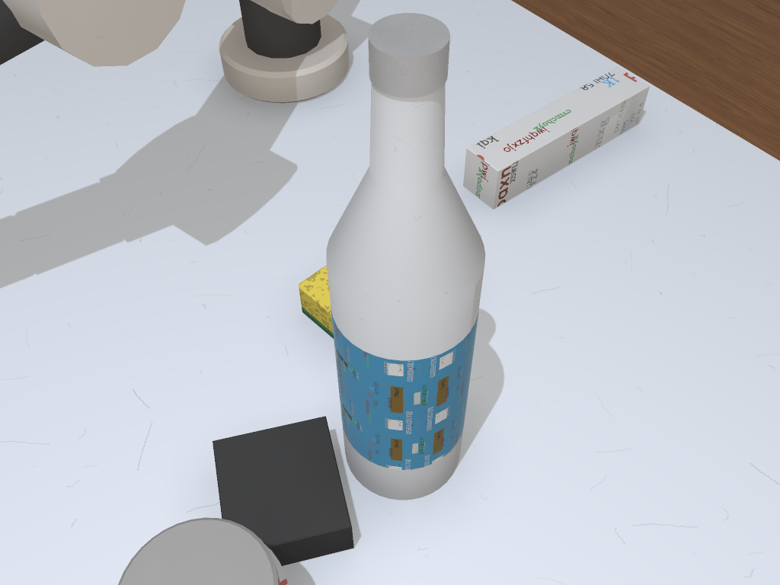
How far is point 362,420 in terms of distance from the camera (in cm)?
43.0

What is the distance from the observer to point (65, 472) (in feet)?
1.642

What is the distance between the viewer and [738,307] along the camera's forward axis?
0.588 m

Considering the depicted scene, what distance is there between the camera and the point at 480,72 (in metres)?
0.790

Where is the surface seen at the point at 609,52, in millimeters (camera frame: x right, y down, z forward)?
(709, -773, 2503)

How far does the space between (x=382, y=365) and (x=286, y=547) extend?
13.8 centimetres

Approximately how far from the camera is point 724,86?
2.381 metres

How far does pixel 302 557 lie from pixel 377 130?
27.1 centimetres

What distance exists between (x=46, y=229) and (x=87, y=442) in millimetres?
218

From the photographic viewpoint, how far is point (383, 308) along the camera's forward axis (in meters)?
0.346

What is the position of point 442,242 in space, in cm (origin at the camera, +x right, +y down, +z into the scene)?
(2.3, -2.2, 33.6)

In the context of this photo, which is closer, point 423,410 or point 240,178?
point 423,410

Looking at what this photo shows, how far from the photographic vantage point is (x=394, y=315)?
0.348m

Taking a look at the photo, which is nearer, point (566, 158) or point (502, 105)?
point (566, 158)

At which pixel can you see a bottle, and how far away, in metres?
(405,276), 0.338 metres

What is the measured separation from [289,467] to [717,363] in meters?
0.312

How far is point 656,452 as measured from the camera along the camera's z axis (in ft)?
1.666

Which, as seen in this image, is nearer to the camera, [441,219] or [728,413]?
[441,219]
